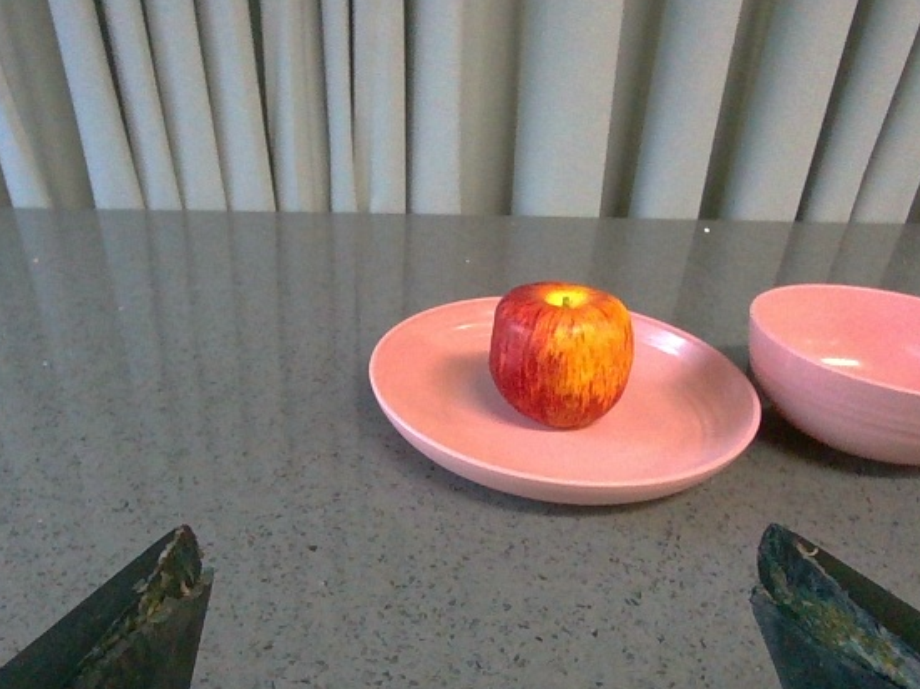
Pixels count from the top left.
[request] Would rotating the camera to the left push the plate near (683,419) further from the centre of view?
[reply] yes
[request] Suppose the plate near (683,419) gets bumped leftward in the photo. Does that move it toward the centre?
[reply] yes
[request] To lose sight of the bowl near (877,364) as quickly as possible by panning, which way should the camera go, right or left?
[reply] left
